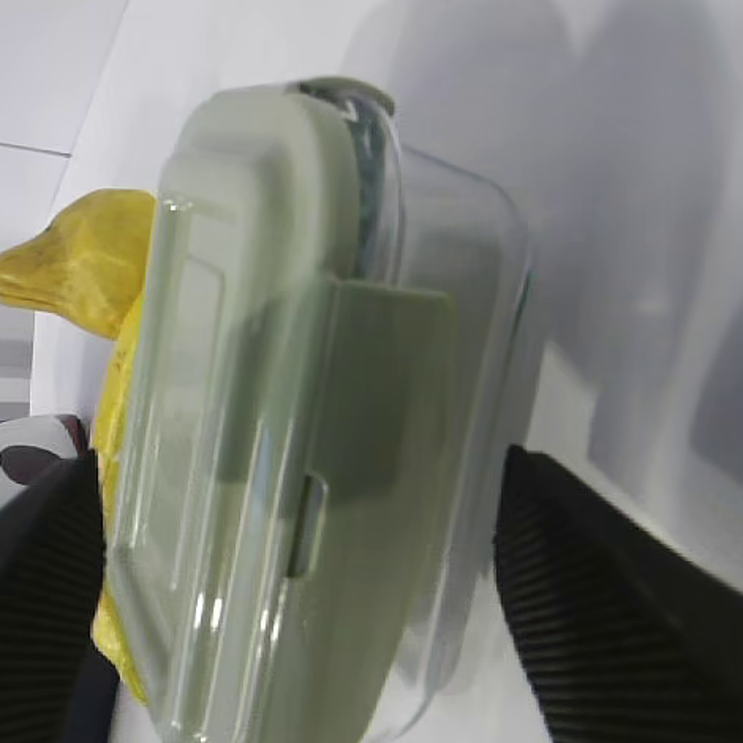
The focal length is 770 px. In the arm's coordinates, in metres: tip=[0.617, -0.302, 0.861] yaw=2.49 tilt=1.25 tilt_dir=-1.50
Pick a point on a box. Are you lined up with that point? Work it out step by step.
Box: at (316, 432)
Where the gripper would land if it went straight down: (561, 519)
Gap right in the picture ≈ -0.001 m
Gap up in the picture ≈ 0.012 m
Picture right, in the arm's axes = (cos(yaw), sin(yaw)) = (cos(2.49), sin(2.49)) = (-0.795, 0.606)
Picture up, in the arm's axes = (-sin(yaw), cos(yaw)) = (-0.606, -0.795)
Move = gap right · picture right + gap up · picture up = -0.001 · (-0.795, 0.606) + 0.012 · (-0.606, -0.795) = (-0.006, -0.010) m
Target = tip + move = (0.617, -0.302) + (-0.006, -0.010) = (0.611, -0.312) m
Length of the move = √((-0.006)² + (-0.010)²) = 0.012 m
Lined up (within 0.02 m)? 0.012 < 0.02, so yes
